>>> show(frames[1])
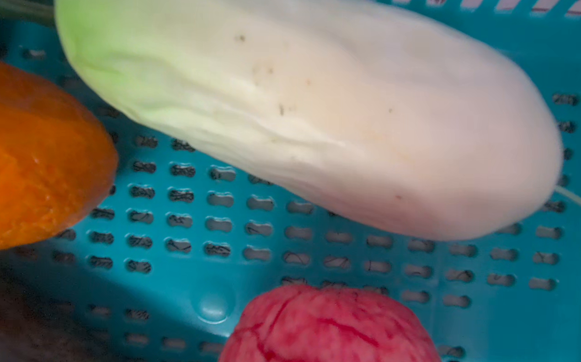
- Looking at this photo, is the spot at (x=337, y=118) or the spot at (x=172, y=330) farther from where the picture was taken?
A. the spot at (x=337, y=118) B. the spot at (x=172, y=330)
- B. the spot at (x=172, y=330)
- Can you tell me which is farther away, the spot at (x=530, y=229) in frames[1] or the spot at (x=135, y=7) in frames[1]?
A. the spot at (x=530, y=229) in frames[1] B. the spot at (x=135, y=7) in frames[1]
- A. the spot at (x=530, y=229) in frames[1]
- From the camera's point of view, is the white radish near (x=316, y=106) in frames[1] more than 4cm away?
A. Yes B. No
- A. Yes
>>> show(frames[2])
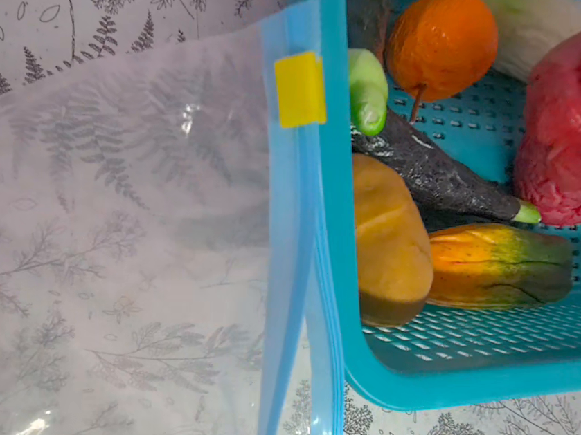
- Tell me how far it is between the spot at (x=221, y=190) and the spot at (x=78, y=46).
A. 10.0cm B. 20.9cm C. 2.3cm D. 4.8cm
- A. 10.0cm
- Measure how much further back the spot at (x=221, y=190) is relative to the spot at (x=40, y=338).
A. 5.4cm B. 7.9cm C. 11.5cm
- A. 5.4cm
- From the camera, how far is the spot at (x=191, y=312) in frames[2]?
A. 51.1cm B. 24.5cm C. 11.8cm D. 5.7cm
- B. 24.5cm
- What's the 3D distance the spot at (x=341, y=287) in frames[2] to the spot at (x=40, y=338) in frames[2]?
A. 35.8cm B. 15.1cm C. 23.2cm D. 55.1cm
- B. 15.1cm
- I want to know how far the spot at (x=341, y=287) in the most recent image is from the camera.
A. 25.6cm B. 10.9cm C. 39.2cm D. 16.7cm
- D. 16.7cm
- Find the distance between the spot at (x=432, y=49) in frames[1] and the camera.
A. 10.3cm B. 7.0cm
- B. 7.0cm
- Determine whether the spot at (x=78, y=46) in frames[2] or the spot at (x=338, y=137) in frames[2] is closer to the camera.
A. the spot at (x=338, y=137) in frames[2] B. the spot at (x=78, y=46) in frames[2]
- A. the spot at (x=338, y=137) in frames[2]
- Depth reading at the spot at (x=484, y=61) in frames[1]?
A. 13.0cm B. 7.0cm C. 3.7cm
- B. 7.0cm
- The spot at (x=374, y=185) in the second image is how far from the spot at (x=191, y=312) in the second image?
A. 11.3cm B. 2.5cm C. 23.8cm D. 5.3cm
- A. 11.3cm
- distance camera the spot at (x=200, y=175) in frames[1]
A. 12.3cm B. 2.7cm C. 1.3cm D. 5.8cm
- A. 12.3cm
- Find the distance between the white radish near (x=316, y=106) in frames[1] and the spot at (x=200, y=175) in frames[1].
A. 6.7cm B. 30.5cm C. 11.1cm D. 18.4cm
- A. 6.7cm
